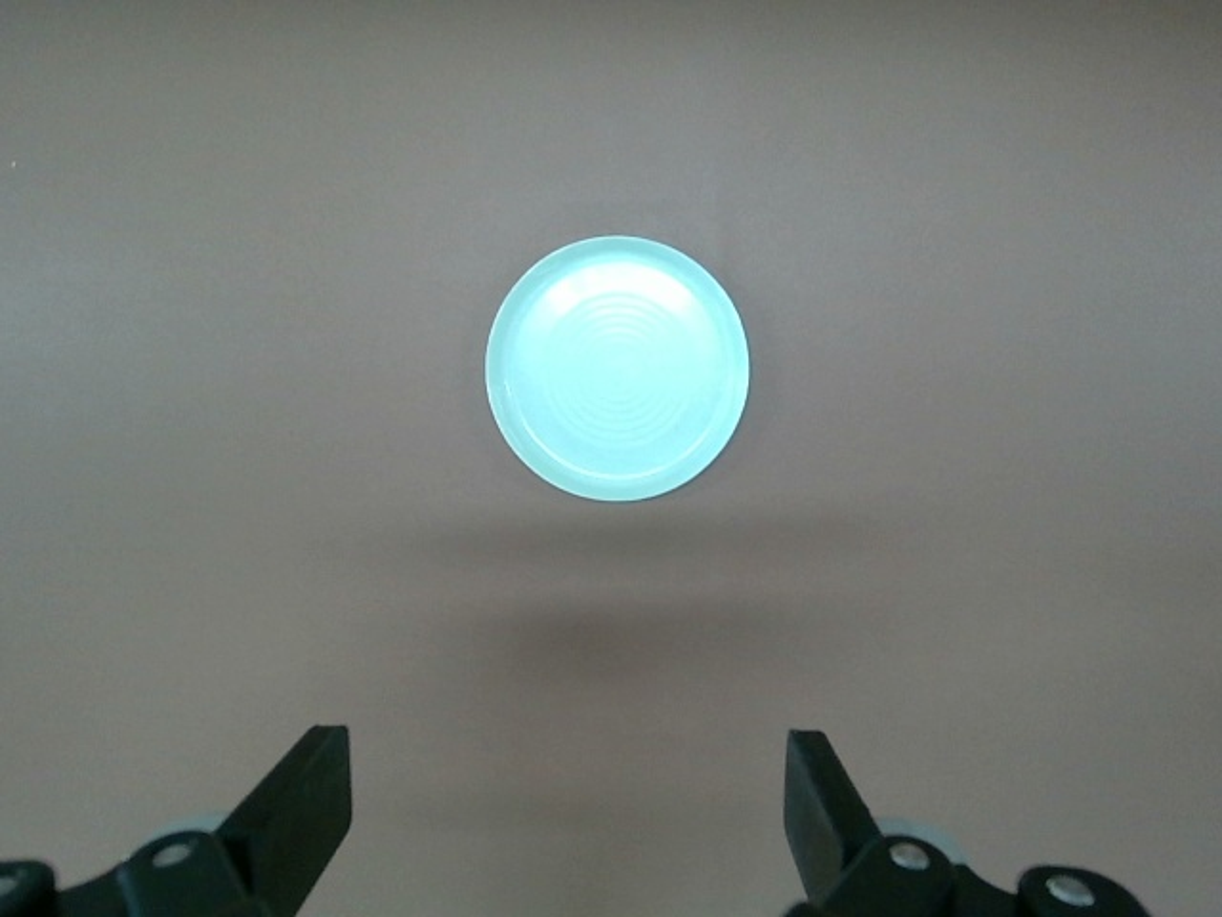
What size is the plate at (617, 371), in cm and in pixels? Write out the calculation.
Actual size ≈ 18.5 cm
Edge pixels: (616, 237), (616, 499)
Apparent size = 499 − 237 = 262 px
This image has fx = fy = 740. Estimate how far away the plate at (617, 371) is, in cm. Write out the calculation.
Distance from the camera = focal length × actual size / apparent size = 740 × 18.5 / 262 = 52.3 cm
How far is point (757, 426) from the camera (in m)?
0.536
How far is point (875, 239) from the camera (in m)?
0.518
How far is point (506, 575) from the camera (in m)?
0.555
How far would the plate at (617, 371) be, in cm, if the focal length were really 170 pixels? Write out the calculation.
Distance from the camera = focal length × actual size / apparent size = 170 × 18.5 / 262 = 12.0 cm
